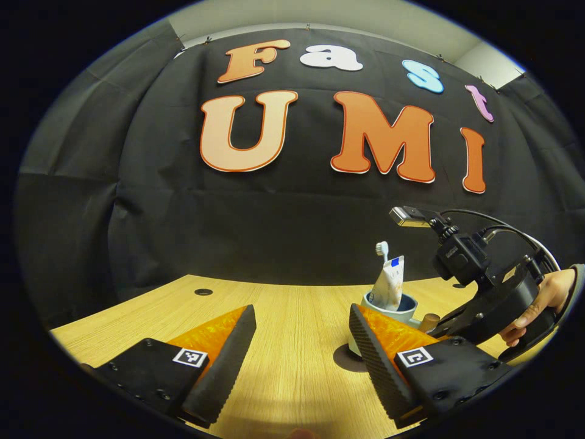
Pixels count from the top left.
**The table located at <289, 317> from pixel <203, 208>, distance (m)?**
0.430 m

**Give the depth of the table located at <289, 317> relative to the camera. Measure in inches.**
15.6 in

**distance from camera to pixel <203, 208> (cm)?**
55.8 cm

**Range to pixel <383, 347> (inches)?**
2.8 in

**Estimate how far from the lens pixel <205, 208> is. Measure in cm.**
55.8 cm

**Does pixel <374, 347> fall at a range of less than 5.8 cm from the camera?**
No

